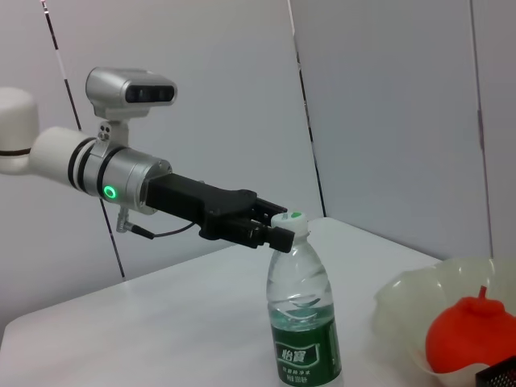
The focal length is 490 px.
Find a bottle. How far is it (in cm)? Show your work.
Location: (300, 298)
Edge pixels: (268, 304), (332, 296)
Span in the image = √((332 − 268)² + (304 − 296)²) = 64 px
Physical span ≈ 5.6 cm
Distance = focal length × physical span / span in the image = 490 × 5.6 / 64 = 42.9 cm
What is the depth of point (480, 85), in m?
0.547
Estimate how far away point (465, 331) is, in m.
0.419
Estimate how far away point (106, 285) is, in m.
0.861
